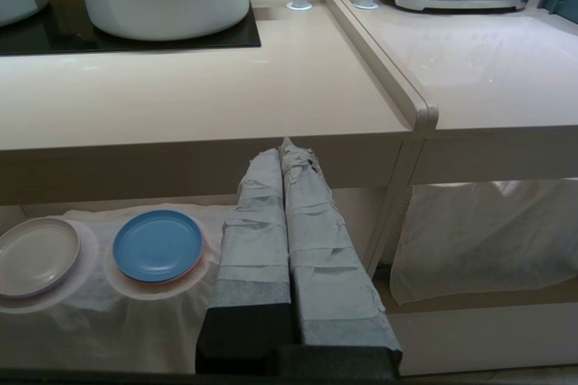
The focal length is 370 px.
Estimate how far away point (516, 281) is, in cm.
85.8
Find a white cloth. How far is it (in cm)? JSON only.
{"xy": [499, 235], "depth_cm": 80.6}
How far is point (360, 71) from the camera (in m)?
0.590
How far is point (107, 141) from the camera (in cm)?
45.3
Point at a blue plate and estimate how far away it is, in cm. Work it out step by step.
Pixel: (157, 247)
Edge pixels: (115, 260), (200, 232)
Span in the image = sqrt((200 - 115)**2 + (260 - 232)**2) = 89 px
Real span ~ 19.3 cm
Distance from the camera = focal length * real span / span in the image = 370 * 19.3 / 89 = 80.2 cm
